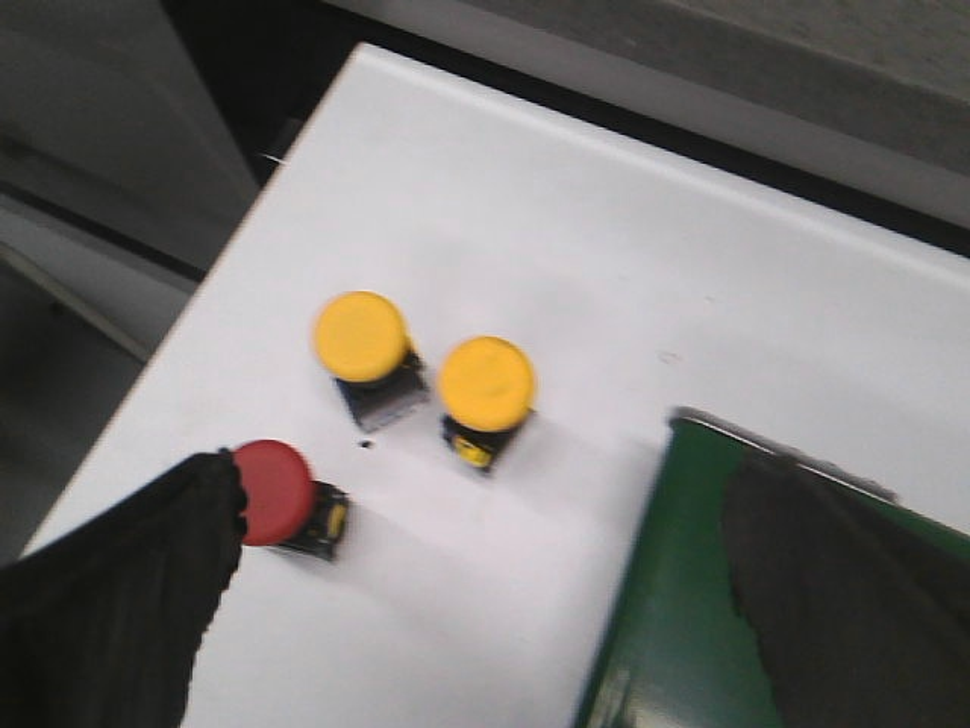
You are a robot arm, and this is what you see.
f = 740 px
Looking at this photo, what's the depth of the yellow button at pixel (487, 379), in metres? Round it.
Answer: Approx. 0.29m
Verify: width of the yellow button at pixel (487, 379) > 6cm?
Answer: No
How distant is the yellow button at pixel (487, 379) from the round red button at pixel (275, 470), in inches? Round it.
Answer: Approx. 3in
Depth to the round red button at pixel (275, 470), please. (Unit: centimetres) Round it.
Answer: Approx. 27cm
